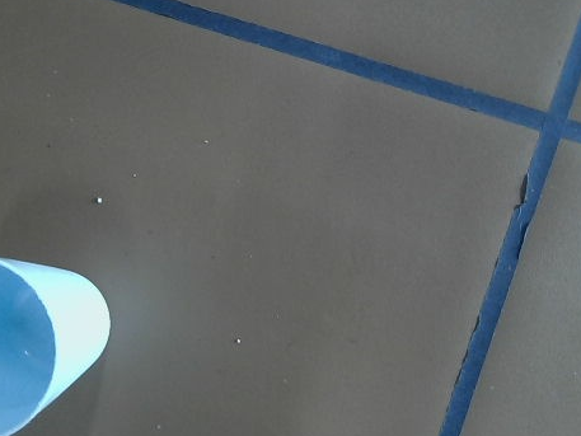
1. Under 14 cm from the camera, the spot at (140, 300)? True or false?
False
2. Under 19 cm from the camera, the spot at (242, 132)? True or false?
False
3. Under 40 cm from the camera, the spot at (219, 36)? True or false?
True
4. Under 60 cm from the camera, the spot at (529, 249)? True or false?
True
